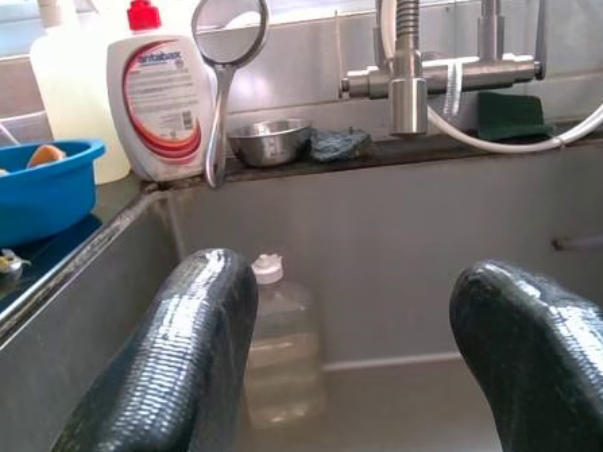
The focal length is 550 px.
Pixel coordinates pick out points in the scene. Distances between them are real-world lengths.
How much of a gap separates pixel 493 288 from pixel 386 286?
1.547 feet

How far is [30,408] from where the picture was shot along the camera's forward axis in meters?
0.282

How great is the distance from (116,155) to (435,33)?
329 mm

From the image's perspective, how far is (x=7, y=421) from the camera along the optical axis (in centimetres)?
26.4

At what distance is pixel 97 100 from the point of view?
514 millimetres

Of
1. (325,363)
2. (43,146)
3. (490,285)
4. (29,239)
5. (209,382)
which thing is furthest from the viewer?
(325,363)

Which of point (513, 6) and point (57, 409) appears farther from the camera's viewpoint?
point (513, 6)

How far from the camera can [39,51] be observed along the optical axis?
51.4 cm

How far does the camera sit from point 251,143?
516 millimetres

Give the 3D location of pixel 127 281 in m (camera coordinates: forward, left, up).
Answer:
(0.421, 0.134, -0.042)

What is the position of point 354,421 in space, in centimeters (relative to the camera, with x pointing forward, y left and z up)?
(51.0, -5.0, -18.7)

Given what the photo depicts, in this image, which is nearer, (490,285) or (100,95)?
(490,285)

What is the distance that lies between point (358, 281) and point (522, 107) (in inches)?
9.36

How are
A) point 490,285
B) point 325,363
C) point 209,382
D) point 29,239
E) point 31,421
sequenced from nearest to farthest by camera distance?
point 209,382, point 490,285, point 31,421, point 29,239, point 325,363

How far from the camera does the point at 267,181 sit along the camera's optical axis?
1.703 feet

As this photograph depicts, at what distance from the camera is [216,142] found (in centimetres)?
51.8

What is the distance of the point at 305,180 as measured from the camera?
517 mm

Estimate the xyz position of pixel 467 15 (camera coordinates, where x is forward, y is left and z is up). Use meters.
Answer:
(0.503, -0.155, 0.197)

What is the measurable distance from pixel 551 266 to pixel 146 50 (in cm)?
43.9

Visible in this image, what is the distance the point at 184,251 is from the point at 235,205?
70mm

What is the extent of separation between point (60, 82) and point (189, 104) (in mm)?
124

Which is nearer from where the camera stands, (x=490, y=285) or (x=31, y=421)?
(x=490, y=285)

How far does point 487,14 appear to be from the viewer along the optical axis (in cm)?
47.7
